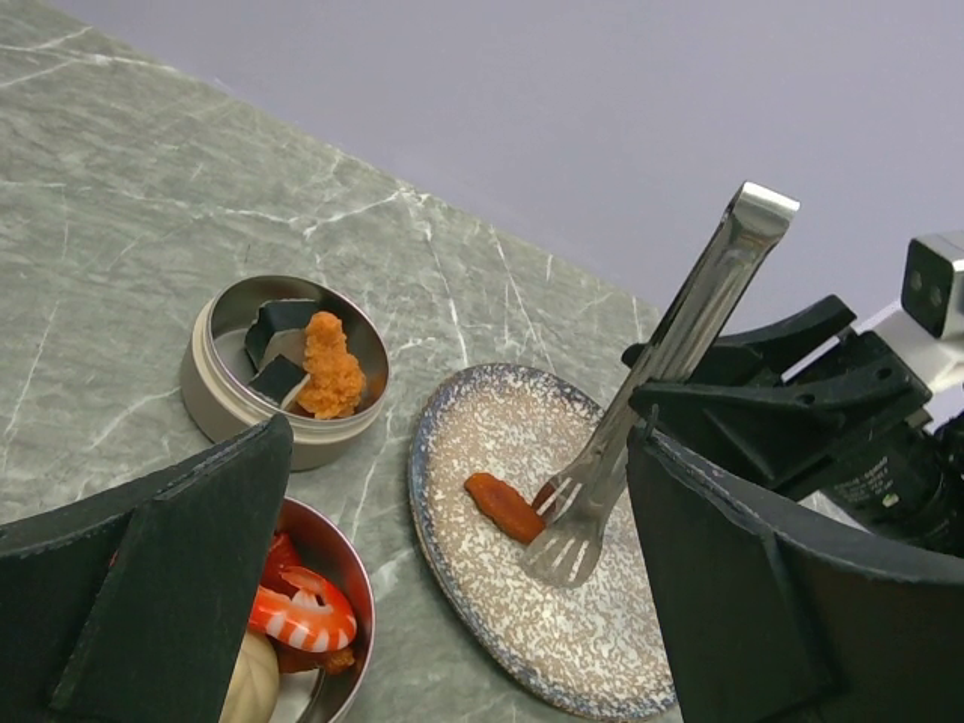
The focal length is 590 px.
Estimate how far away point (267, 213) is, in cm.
48.0
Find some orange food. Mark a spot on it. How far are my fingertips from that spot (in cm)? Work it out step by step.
Where the fingertips would meet: at (456, 435), depth ≈ 14.9 cm
Orange food: at (333, 392), depth ≈ 35.7 cm
Forward = object depth − fingertip depth = 35.7 − 14.9 = 20.8 cm
Right of the fingertips ≈ -8.2 cm
Down from the fingertips ≈ -0.1 cm
Distance = √(forward² + right² + down²) = √(20.8² + (-8.2)² + (-0.1)²) = 22.4 cm
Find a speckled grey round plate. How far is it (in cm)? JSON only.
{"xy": [583, 646], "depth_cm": 38.1}
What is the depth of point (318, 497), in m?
0.349
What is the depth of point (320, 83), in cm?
56.6
